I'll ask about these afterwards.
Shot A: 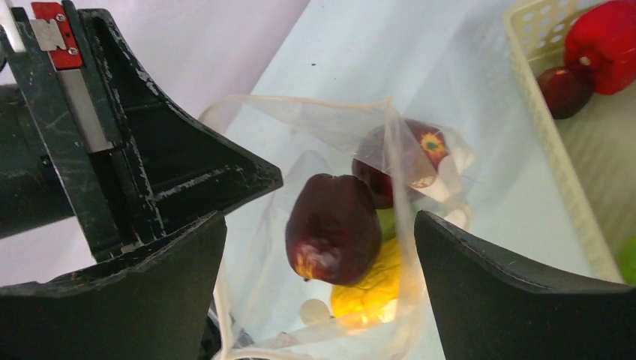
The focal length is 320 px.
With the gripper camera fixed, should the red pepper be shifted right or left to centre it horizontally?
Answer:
Left
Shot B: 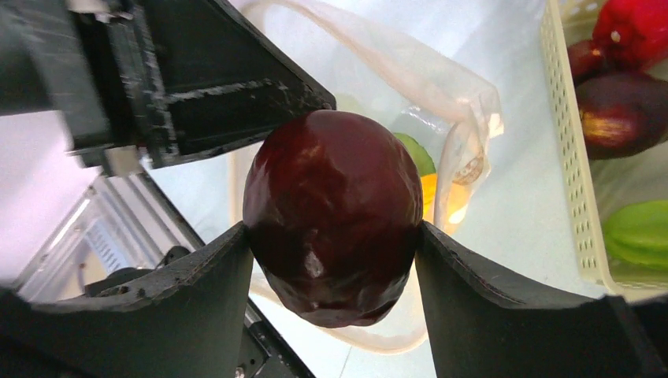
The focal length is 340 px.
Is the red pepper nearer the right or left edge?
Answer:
Right
